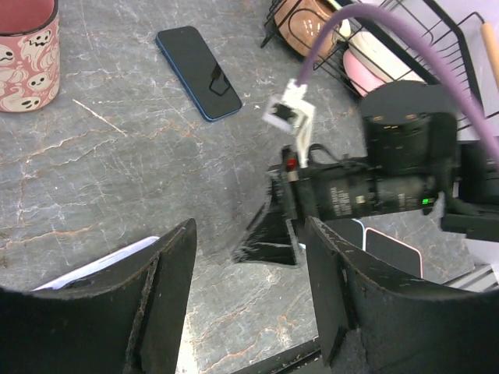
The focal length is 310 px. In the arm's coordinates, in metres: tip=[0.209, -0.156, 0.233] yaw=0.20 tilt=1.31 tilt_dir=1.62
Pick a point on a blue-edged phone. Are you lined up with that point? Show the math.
Blue-edged phone: pixel (199, 72)
Where the gripper would land if it went straight down: (147, 274)
Gap right in the picture ≈ 0.034 m
Gap up in the picture ≈ 0.283 m
Picture right, in the arm's axes = (cos(yaw), sin(yaw)) = (cos(0.20), sin(0.20)) = (0.980, 0.199)
Picture up, in the arm's axes = (-sin(yaw), cos(yaw)) = (-0.199, 0.980)
Move = gap right × picture right + gap up × picture up = 0.034 × (0.980, 0.199) + 0.283 × (-0.199, 0.980) = (-0.023, 0.284) m
New position = tip + move = (0.209, -0.156) + (-0.023, 0.284) = (0.186, 0.128) m
Length of the move = √((-0.023)² + 0.284²) = 0.285 m
Lined up (within 0.02 m)? 0.285 ≥ 0.02, so no
